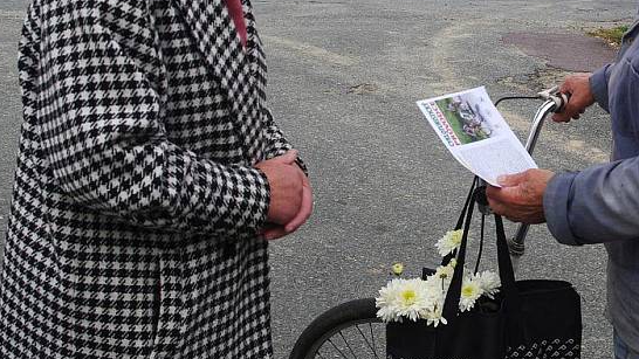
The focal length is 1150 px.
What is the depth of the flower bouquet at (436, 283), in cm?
277.3
